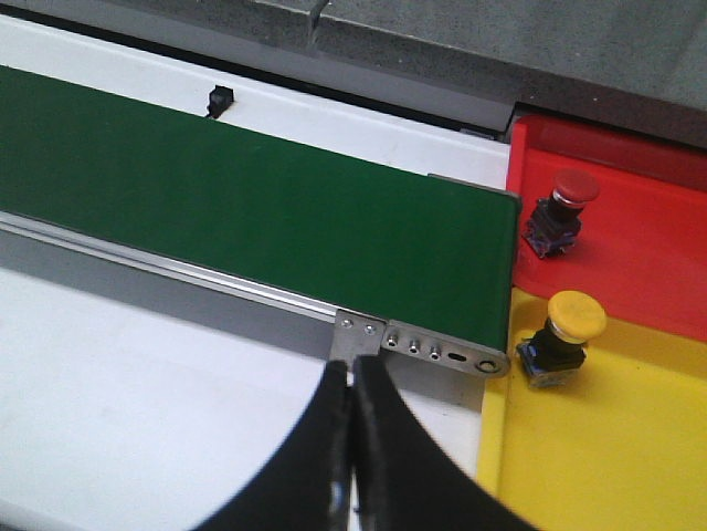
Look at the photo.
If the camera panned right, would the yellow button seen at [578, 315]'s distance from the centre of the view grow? No.
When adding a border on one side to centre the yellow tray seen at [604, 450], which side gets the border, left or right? Right.
